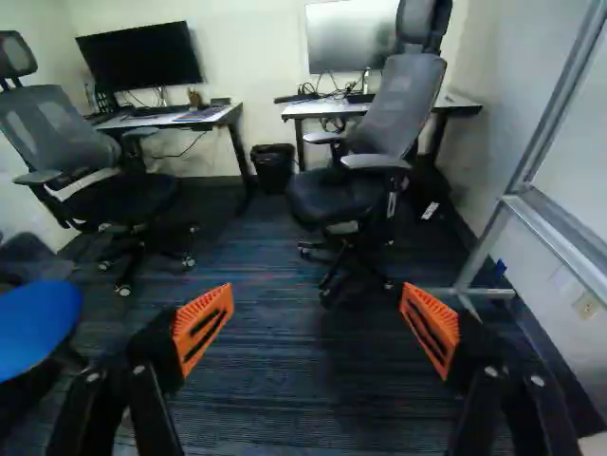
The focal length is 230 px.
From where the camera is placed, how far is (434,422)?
0.827m

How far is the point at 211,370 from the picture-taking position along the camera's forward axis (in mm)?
1011

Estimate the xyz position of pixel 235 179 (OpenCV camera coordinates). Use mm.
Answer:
(-797, -613, 2353)

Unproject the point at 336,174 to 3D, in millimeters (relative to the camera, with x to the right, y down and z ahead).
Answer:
(129, -343, 1220)

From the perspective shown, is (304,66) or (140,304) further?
(304,66)

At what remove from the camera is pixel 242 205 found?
2.057 metres

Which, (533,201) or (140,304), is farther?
(140,304)

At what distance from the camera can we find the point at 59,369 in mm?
1013

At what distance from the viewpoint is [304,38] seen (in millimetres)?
1603

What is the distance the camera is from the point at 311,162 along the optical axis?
2.206 metres

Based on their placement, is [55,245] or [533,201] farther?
[55,245]

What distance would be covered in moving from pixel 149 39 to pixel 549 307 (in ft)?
8.910

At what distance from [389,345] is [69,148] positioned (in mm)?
1882

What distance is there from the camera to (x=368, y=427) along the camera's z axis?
828mm

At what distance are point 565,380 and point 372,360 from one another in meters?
0.737

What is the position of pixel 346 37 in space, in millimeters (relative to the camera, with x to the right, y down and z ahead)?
(231, -1346, 1500)

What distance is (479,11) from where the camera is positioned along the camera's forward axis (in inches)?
52.46

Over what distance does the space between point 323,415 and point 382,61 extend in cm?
210.9

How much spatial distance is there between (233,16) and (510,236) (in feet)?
7.274

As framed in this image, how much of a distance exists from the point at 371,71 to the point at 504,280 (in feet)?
5.441

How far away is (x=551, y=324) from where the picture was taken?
0.910 meters

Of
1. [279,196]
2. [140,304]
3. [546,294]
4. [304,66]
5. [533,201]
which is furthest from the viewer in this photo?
[279,196]

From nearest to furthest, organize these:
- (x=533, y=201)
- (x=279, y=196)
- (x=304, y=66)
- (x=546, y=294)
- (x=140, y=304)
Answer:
(x=533, y=201) < (x=546, y=294) < (x=140, y=304) < (x=304, y=66) < (x=279, y=196)
